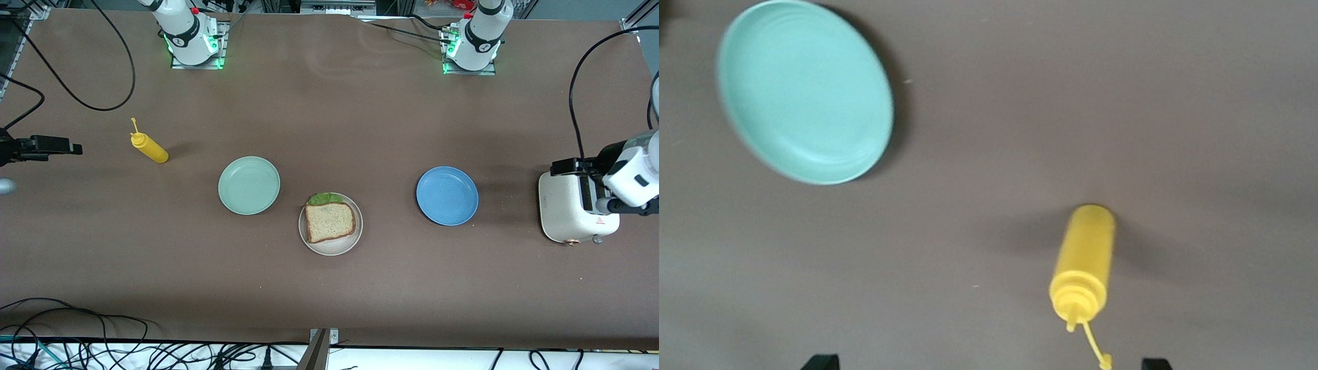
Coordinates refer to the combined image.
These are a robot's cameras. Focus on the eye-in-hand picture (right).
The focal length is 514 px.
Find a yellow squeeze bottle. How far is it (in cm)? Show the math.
Location: (1084, 260)
Endpoints: (1050, 285), (1107, 288)
Size in pixels = sqrt((1107 - 1050)**2 + (288 - 285)**2) = 57 px
Real size ~ 4.8 cm
Depth = focal length * real size / size in pixels = 514 * 4.8 / 57 = 43.3 cm
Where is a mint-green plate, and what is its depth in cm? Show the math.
Location: (804, 90)
Endpoints: (745, 9), (863, 174)
Size in pixels = sqrt((863 - 745)**2 + (174 - 9)**2) = 203 px
Real size ~ 20.1 cm
Depth = focal length * real size / size in pixels = 514 * 20.1 / 203 = 50.9 cm
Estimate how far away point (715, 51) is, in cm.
56.6
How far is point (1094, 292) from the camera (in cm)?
41.4
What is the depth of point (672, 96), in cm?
60.5
